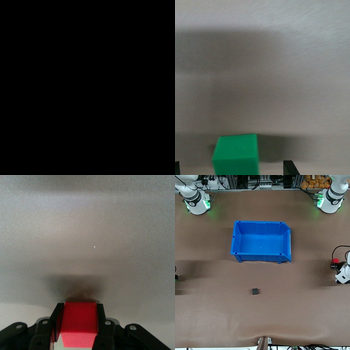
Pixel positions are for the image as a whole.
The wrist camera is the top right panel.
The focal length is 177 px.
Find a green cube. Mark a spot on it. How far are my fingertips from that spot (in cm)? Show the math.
Where the fingertips would meet: at (231, 164), depth: about 16.4 cm
Green cube: at (236, 164), depth: about 13.6 cm
Forward = object depth - fingertip depth = 13.6 - 16.4 = -2.8 cm
Right of the fingertips: about 0.5 cm
Down from the fingertips: about -1.0 cm
Total distance = sqrt(forward^2 + right^2 + down^2) = sqrt((-2.8)^2 + 0.5^2 + (-1.0)^2) = 3.0 cm
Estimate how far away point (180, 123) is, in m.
0.163
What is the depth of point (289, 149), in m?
0.166
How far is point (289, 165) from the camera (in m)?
0.136
